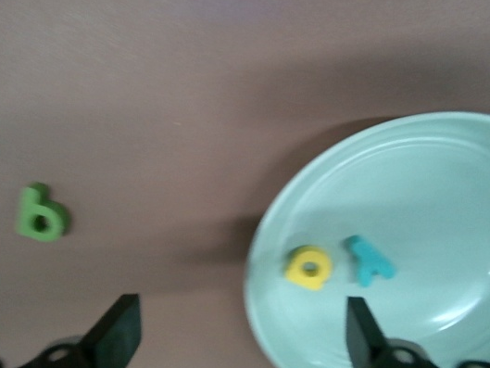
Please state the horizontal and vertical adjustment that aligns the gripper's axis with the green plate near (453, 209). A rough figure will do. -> right: 12 cm; up: 3 cm
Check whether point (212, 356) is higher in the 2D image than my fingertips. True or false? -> false
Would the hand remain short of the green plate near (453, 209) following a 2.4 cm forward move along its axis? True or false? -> true
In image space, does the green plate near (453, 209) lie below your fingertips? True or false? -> false
